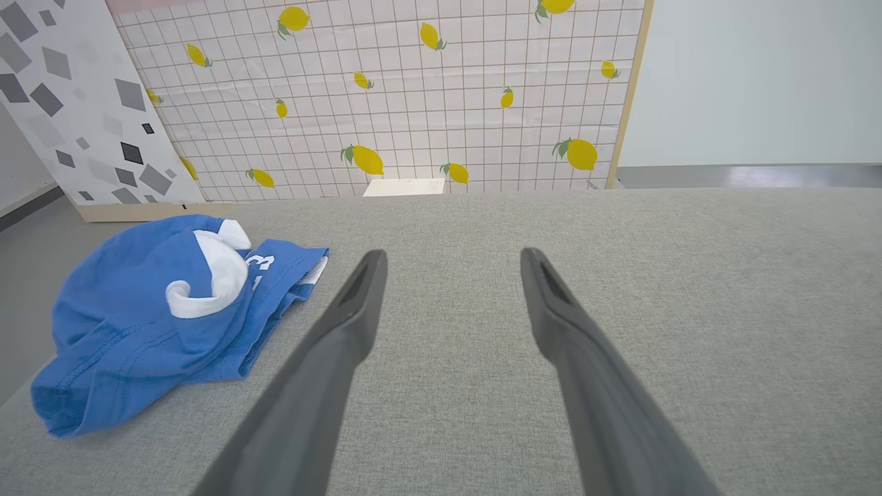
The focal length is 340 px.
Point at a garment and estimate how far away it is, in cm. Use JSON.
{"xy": [176, 298], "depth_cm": 22.2}
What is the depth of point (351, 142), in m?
0.93
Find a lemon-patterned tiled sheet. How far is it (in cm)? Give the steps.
Location: (320, 95)
Edge pixels: (152, 100), (624, 100)
Size in the image = 624 - 152 = 472 px
Actual size ≈ 124.8 cm
Depth = focal length · actual size / size in the image = 340 · 124.8 / 472 = 89.9 cm
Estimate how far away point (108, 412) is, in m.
0.20
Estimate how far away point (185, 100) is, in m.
0.90
